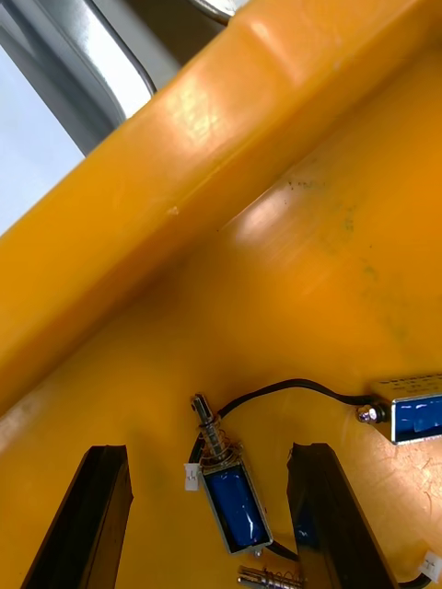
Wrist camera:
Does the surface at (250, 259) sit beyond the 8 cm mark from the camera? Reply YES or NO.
YES

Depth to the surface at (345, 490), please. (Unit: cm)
8.3 cm

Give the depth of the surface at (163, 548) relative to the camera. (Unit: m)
0.135 m

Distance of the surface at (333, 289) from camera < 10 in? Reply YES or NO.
YES

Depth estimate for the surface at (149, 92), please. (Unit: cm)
9.0 cm

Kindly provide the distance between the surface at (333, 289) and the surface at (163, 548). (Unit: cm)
11.5 cm

